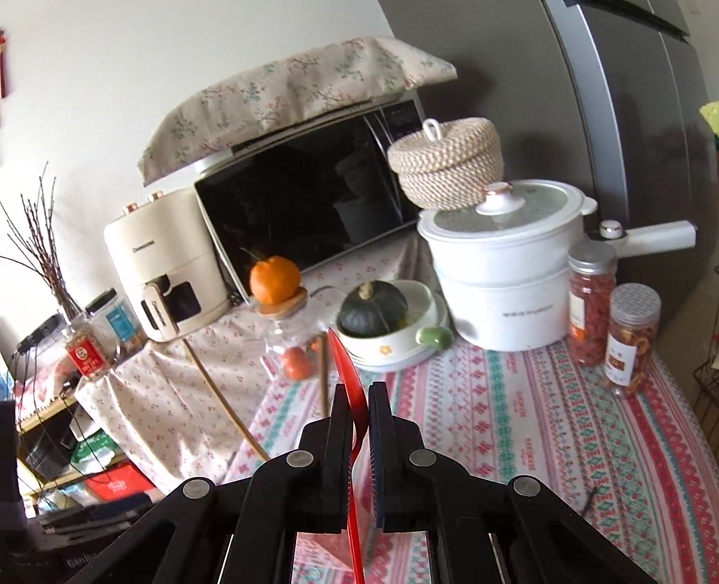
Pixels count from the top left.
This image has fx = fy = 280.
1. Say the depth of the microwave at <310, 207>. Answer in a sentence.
I'd estimate 0.597 m.
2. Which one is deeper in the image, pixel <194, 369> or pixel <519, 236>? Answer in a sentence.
I'd go with pixel <194, 369>.
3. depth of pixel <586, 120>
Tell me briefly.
Roughly 0.407 m from the viewpoint.
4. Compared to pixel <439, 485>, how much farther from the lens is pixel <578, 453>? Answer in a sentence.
Depth difference is 0.194 m.
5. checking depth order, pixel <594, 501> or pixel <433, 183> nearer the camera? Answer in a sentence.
I'd say pixel <594, 501>.
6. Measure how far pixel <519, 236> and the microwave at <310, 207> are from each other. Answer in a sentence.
They're about 0.396 m apart.
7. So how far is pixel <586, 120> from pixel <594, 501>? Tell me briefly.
Roughly 0.564 m in a straight line.
